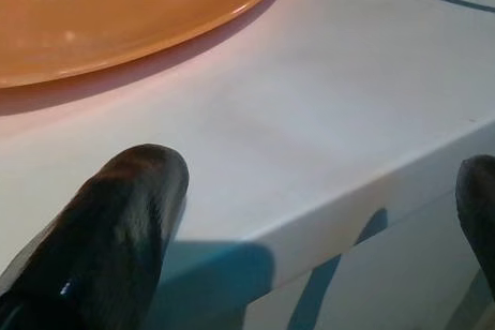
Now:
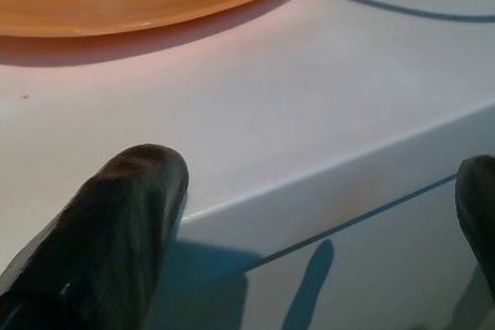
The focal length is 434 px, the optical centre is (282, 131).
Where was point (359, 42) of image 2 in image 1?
[327, 64]
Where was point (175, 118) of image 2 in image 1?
hidden
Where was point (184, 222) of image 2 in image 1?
hidden
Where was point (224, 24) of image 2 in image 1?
[189, 52]
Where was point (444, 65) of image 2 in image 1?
[412, 85]
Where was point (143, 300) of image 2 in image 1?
on the gripper
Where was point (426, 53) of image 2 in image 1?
[394, 72]
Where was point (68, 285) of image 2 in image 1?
on the gripper
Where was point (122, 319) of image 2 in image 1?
on the gripper
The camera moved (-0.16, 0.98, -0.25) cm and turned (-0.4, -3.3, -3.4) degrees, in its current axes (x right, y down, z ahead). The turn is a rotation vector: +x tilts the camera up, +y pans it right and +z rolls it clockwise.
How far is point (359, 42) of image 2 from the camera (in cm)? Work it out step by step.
Same point in image 1: (327, 64)
Lens distortion: small
With the camera's turn undone = (327, 64) rotated by (0.4, 3.3, 3.4) degrees = (357, 64)
Parallax in y = 64 - 42 = 22 px
Pixels from centre = 64 - 131 = -67 px
Depth = (focal length * move down - pixels from centre * move ahead) / parallax = (434 * 0.98 - (-67) * (-0.25)) / 22 = (425.32 - 16.75) / 22 = 408.57 / 22 = 18.6 cm
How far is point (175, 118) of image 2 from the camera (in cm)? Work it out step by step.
Same point in image 1: hidden, so can't triangulate
Depth: about 14.5 cm
